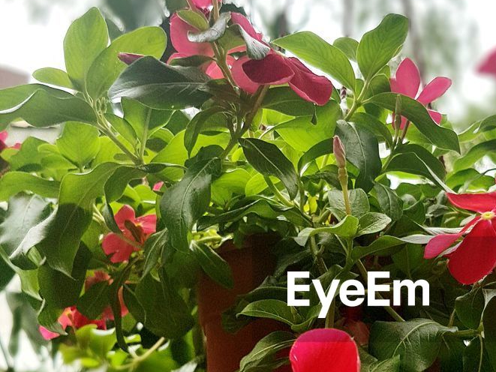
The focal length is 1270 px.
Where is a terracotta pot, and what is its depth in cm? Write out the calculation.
Location: (225, 298)
Opposite edges: (232, 371), (250, 235)
Size in pixels = √((250 − 232)² + (371 − 235)²) = 137 px
True size ≈ 4.8 cm
Depth = focal length × true size / size in pixels = 1270 × 4.8 / 137 = 44.5 cm
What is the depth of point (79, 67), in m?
0.42
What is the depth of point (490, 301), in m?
0.39
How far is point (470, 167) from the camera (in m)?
0.49
